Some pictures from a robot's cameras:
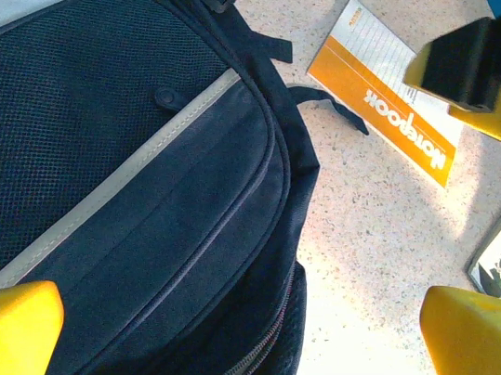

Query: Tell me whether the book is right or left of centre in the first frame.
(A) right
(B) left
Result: A
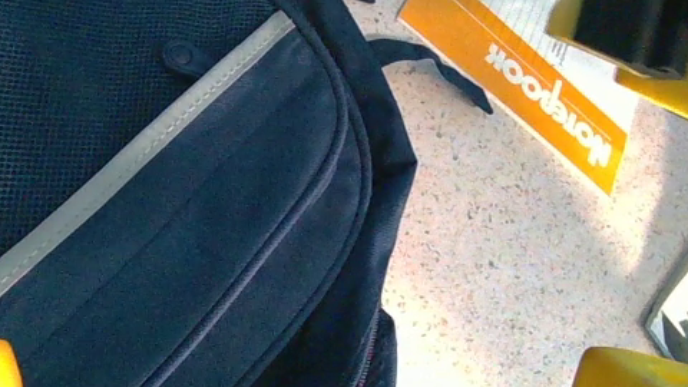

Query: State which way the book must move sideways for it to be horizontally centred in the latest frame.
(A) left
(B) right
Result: A
